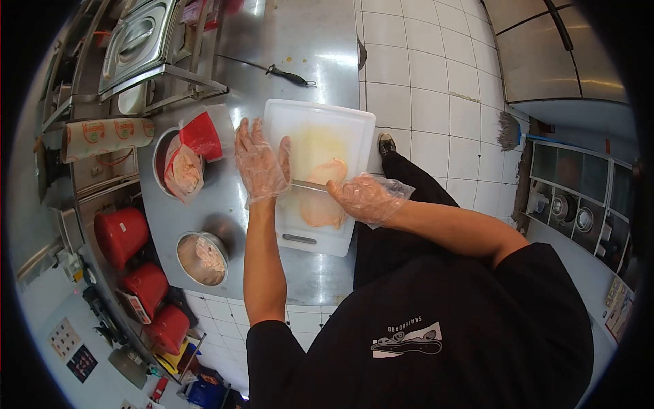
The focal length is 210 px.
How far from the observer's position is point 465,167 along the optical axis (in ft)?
4.173

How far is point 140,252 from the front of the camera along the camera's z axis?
4.656ft

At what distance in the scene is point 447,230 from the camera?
0.979ft

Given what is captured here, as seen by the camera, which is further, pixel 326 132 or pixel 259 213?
pixel 326 132

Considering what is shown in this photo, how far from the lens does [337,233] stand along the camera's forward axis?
50.2cm

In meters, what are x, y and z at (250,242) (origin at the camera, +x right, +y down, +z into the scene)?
(-0.149, 0.065, 0.385)

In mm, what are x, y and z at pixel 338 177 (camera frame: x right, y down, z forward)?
(26, -69, 459)

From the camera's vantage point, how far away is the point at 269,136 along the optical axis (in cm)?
43.6

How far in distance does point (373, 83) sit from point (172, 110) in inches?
45.60

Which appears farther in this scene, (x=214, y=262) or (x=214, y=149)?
(x=214, y=262)

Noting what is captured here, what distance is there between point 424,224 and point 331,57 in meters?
0.408

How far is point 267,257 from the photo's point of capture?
1.230ft

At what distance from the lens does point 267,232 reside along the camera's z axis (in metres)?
0.388

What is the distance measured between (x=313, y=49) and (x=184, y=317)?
2516mm

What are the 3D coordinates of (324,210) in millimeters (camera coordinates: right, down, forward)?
(-5, 2, 482)

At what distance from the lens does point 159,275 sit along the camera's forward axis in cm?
148.5

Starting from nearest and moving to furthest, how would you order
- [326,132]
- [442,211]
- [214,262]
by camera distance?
[442,211], [326,132], [214,262]

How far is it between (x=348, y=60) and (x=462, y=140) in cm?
126.4

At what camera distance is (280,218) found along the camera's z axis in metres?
0.499

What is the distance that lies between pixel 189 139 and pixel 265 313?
36.1cm

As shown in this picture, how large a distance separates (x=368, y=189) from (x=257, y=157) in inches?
8.88

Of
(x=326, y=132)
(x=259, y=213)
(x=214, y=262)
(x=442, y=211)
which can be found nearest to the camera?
(x=442, y=211)
